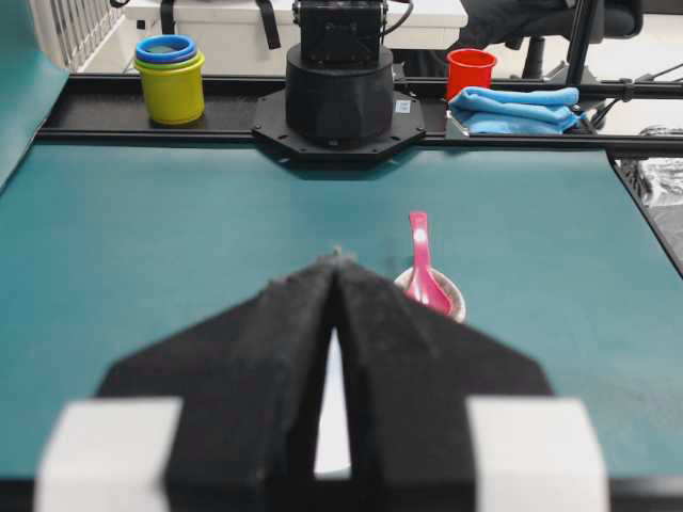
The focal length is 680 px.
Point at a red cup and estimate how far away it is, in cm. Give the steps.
Pixel: (470, 72)
Endpoints: (446, 74), (491, 74)
Span in the image = 491 - 446 = 45 px
Real span ≈ 5.7 cm
Depth = focal length × real span / span in the image = 680 × 5.7 / 45 = 86.1 cm
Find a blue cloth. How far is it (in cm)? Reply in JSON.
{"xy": [514, 107], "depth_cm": 82.1}
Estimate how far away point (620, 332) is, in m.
0.500
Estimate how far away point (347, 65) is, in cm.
68.1
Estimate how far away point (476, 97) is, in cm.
81.8
